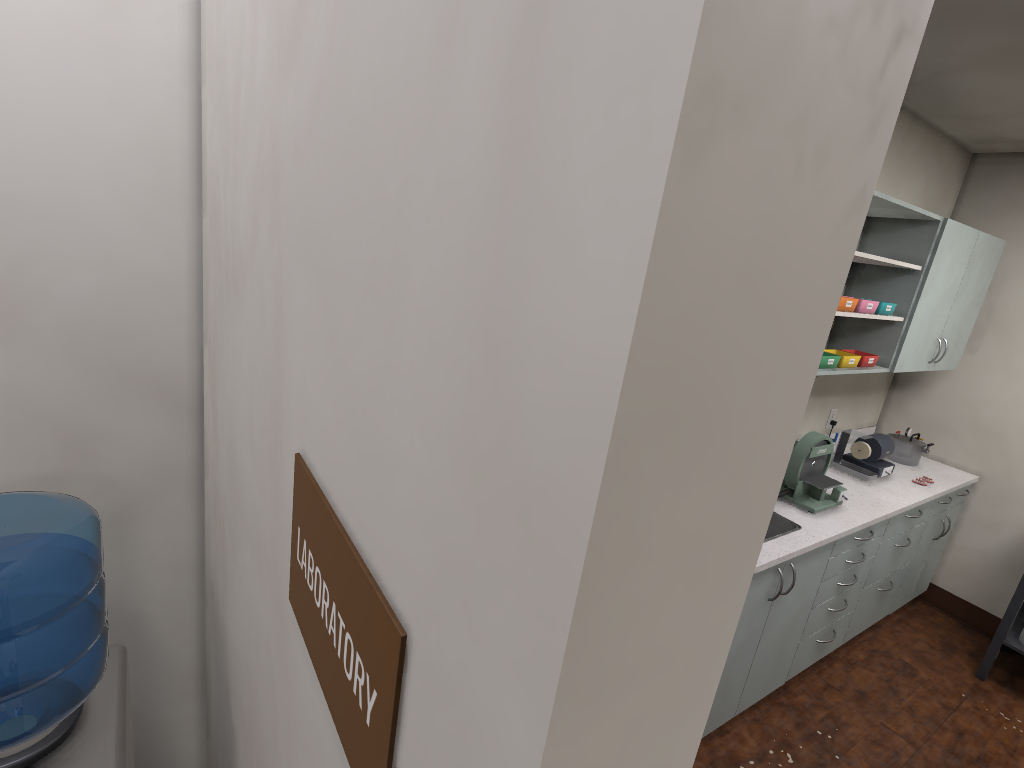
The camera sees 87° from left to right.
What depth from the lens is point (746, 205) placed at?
0.563ft

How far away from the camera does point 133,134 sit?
3.534 feet

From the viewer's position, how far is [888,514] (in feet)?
8.197

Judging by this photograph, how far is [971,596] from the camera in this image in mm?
3308

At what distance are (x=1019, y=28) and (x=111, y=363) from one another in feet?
9.187

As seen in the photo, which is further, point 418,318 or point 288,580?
point 288,580

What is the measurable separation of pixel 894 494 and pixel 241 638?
304.0 cm

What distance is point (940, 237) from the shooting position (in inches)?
99.53

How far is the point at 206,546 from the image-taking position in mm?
1374

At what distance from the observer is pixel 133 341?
118.4 cm

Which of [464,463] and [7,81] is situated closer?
[464,463]

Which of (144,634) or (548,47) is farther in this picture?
(144,634)

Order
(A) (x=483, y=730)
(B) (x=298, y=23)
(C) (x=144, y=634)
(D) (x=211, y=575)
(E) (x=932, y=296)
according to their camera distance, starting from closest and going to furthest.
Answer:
(A) (x=483, y=730) < (B) (x=298, y=23) < (D) (x=211, y=575) < (C) (x=144, y=634) < (E) (x=932, y=296)

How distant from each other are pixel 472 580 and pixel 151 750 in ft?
6.097

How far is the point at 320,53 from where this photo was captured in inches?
16.29

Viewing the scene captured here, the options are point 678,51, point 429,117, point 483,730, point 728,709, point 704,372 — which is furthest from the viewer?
point 728,709

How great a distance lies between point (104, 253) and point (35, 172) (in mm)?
172

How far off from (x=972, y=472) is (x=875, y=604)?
1132mm

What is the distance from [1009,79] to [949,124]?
2.406 feet

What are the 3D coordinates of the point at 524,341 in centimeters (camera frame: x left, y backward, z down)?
(-0.5, -20.6, -1.6)

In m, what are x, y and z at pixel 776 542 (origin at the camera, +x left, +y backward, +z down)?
(-1.020, -2.064, 0.611)

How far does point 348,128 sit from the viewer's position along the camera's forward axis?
36.6cm

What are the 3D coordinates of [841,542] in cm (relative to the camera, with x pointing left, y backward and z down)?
(-143.3, -232.7, 68.9)
